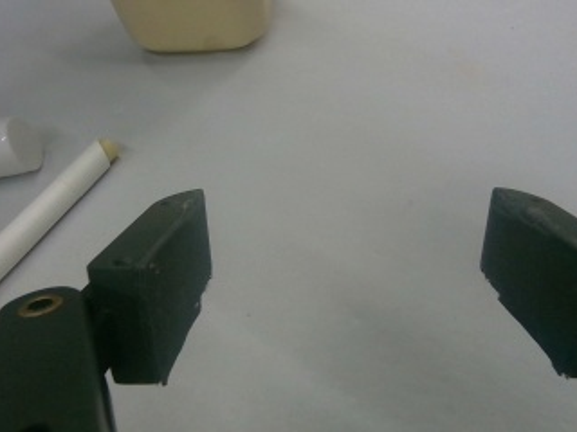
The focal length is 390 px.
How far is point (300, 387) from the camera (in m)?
0.14
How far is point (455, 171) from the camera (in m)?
0.18
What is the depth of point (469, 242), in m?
0.16
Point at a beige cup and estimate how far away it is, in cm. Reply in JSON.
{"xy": [172, 26], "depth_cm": 20.9}
